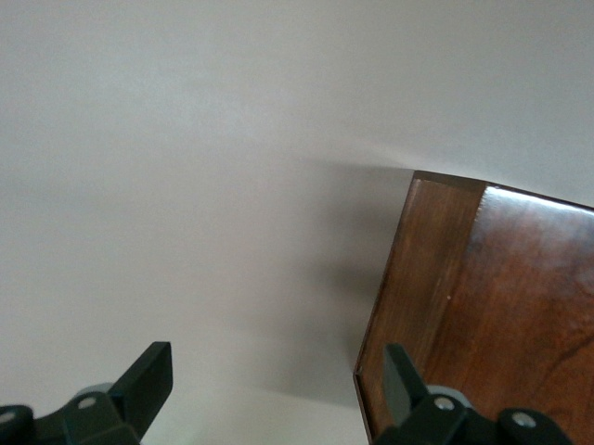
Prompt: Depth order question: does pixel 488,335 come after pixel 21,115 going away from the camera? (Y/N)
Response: N

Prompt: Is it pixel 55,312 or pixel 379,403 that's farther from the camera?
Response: pixel 55,312

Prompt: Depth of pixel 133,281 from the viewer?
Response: about 56.6 cm

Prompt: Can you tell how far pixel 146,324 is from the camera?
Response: about 58.0 cm

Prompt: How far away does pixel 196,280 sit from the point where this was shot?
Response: about 56.5 cm

